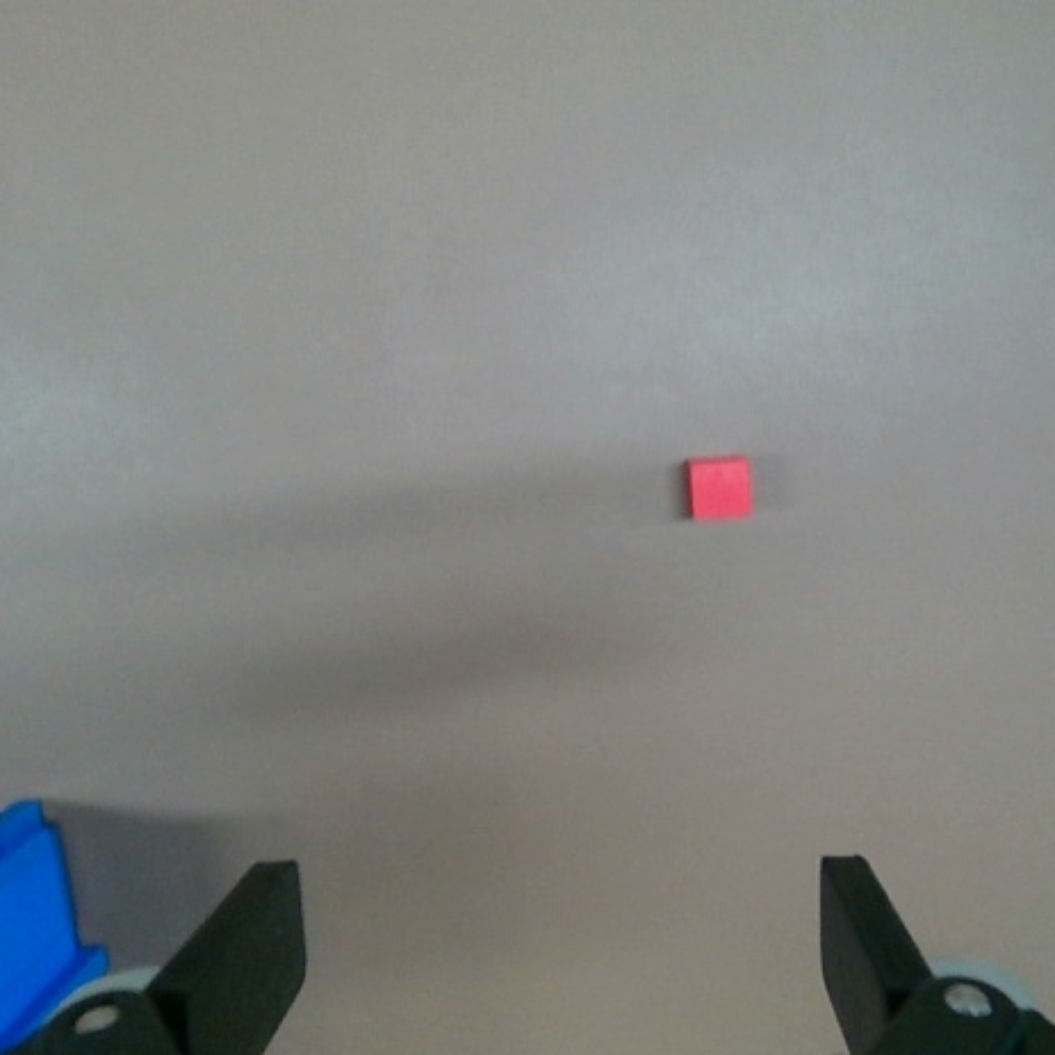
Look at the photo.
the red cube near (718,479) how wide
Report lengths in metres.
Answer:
That'd be about 0.038 metres.
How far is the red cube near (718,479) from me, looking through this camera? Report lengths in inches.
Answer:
Roughly 21.8 inches.
